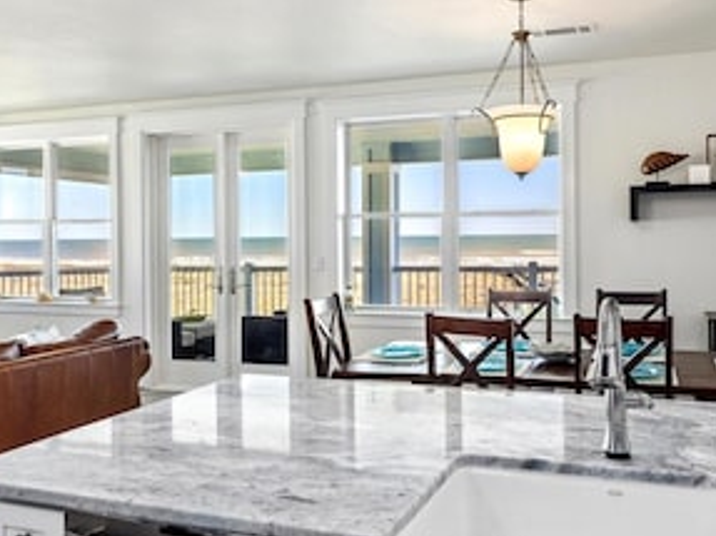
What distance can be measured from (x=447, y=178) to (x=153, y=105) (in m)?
2.61

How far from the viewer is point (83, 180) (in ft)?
22.7

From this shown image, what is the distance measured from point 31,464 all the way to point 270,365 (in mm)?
4748

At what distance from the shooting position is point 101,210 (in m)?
6.84

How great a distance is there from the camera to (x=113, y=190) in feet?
21.8

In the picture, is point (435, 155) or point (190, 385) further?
point (190, 385)

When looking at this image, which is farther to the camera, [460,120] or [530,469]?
[460,120]

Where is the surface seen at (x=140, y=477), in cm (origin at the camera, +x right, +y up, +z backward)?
(-40, -39, -150)

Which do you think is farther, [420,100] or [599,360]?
[420,100]

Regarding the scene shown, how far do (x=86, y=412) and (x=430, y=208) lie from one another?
9.04 ft

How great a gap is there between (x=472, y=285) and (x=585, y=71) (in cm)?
171

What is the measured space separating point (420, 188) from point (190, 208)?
2.06 m

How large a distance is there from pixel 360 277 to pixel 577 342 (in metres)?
3.09

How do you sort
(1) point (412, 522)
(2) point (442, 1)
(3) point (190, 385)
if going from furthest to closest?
(3) point (190, 385)
(2) point (442, 1)
(1) point (412, 522)

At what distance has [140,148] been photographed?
6.53 meters

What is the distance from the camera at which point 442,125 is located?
5.64 m

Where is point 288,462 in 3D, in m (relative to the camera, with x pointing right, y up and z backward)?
(-0.13, -0.38, -1.56)

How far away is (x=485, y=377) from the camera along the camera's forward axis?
3.44 m

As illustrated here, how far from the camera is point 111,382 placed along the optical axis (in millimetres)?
4462

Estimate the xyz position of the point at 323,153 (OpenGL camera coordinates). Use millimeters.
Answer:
(-254, 895, -5907)

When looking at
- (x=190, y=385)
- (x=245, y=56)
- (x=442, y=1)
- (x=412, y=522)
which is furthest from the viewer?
(x=190, y=385)

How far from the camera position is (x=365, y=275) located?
5.95m

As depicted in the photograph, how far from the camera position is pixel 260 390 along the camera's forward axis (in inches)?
89.8
